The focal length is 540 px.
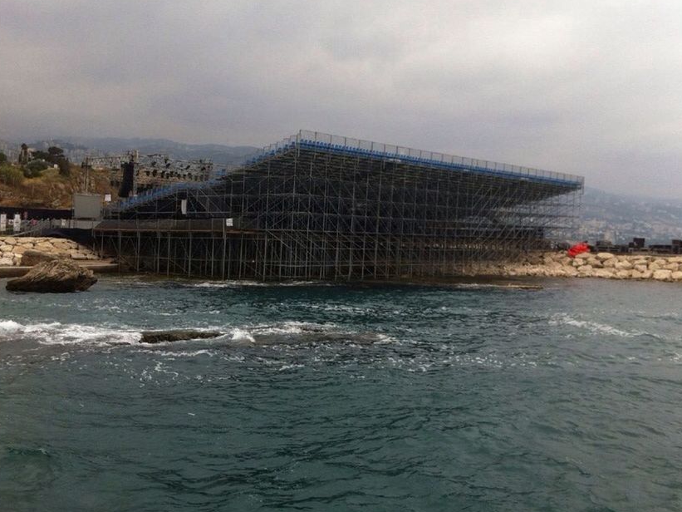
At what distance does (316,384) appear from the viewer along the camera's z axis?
13.7 metres

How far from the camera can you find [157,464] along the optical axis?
346 inches

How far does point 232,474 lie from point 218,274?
35.6 metres

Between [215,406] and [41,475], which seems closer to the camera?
[41,475]

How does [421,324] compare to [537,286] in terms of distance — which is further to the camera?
[537,286]

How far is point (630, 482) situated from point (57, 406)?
1085cm

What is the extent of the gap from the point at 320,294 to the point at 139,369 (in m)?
19.3

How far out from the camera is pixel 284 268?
144 ft

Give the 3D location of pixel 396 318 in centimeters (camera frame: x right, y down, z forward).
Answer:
(258, 292, 2514)

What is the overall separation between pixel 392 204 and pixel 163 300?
80.3ft

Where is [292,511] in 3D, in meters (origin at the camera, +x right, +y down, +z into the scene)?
(-0.68, 3.58, 7.56)

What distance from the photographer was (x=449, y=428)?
1100 centimetres

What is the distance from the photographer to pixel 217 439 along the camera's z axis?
9.96 metres

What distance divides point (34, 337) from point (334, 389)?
1052 centimetres

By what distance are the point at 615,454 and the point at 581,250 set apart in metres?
64.6

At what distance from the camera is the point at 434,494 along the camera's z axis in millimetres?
8278

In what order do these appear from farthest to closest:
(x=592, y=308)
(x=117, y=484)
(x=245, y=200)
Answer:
1. (x=245, y=200)
2. (x=592, y=308)
3. (x=117, y=484)

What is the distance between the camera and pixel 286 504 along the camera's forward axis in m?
7.76

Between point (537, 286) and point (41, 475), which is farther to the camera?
point (537, 286)

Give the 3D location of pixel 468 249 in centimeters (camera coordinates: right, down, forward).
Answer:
(1297, -64, 5495)

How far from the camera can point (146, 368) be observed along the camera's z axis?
1436cm

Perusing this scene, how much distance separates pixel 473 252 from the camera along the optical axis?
2197 inches

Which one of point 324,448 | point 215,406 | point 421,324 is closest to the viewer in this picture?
point 324,448
